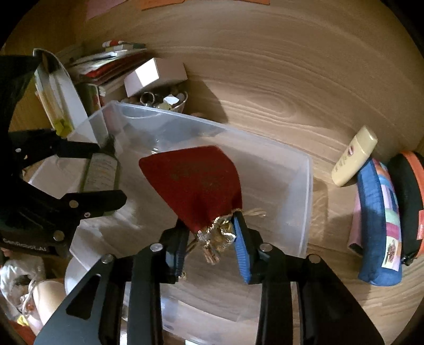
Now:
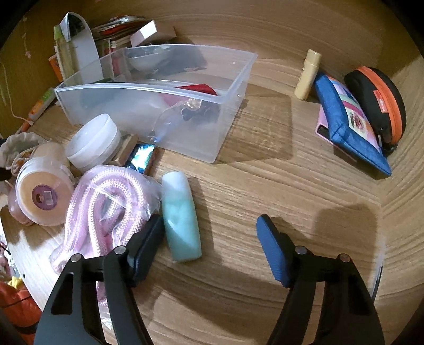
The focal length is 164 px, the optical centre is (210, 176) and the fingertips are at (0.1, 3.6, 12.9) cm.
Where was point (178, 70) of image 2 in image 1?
[190, 135]
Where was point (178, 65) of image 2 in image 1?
[190, 129]
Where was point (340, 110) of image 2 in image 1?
[380, 244]
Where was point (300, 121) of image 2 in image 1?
[333, 232]
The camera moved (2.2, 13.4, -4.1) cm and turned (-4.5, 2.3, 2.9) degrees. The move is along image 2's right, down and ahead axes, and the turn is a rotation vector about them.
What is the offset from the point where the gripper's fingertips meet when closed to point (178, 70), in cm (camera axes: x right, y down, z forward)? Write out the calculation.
Same point in image 1: (190, 135)
Lens distortion: too large to triangulate
Depth by eye ~ 23.4 cm
Right of the camera ~ -5.3 cm
Down from the camera ~ -18.0 cm
From the fingertips = (right, down, depth) - fingertips = (-5.3, -18.0, 23.4) - (0.1, 3.6, 12.9) = (-5.4, -21.6, 10.5) cm
Between the fingers? no
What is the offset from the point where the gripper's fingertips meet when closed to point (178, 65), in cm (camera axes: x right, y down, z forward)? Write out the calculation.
Same point in image 1: (190, 129)
Lens distortion: too large to triangulate
Depth by eye ~ 22.4 cm
Right of the camera ~ -5.2 cm
Down from the camera ~ -18.4 cm
From the fingertips = (right, down, depth) - fingertips = (-5.2, -18.4, 22.4) - (0.1, 3.6, 12.9) = (-5.3, -22.0, 9.5) cm
Between the fingers? no
